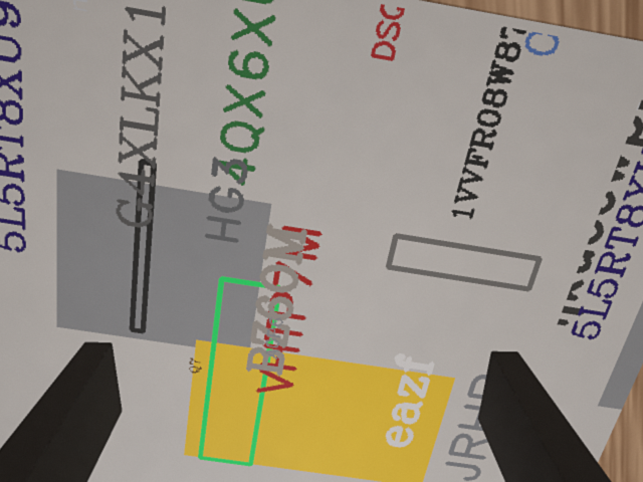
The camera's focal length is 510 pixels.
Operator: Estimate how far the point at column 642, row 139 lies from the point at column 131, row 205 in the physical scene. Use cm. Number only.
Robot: 15.6
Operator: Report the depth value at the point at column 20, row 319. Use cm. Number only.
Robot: 17.0
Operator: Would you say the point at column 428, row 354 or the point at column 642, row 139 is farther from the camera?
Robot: point at column 428, row 354
